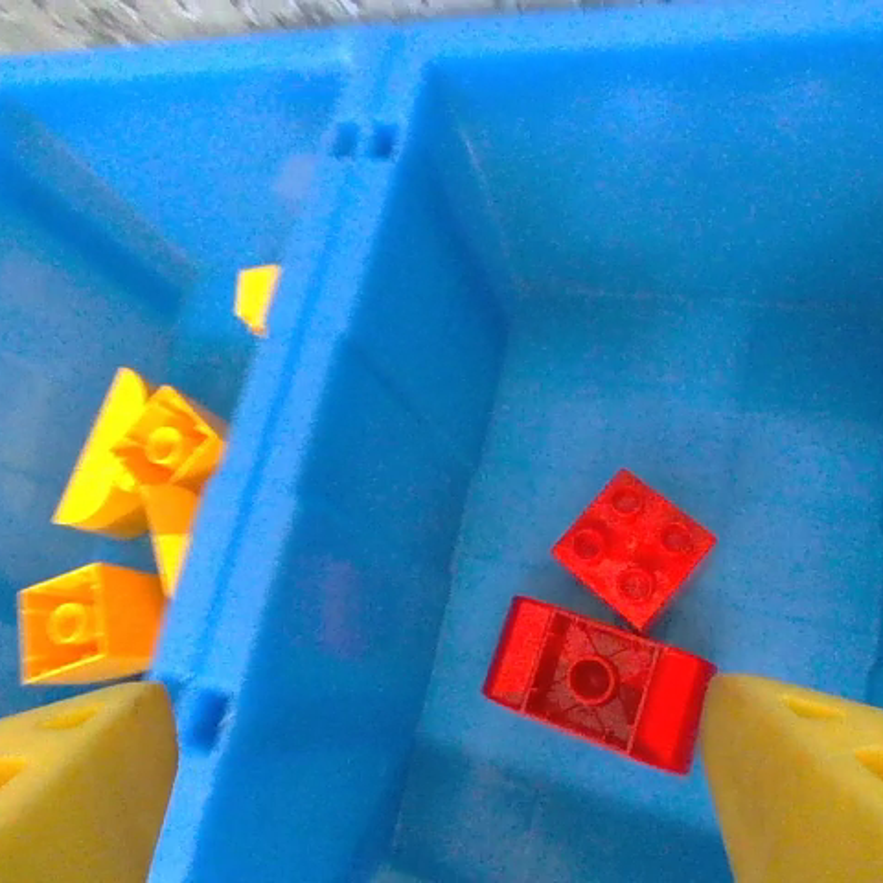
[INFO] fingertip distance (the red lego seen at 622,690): 12.2 centimeters
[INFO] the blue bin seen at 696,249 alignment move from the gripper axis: right by 7.9 centimeters, up by 3.3 centimeters
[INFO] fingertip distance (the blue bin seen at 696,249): 17.1 centimeters
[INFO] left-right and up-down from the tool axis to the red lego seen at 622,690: right by 5.2 centimeters, down by 7.5 centimeters
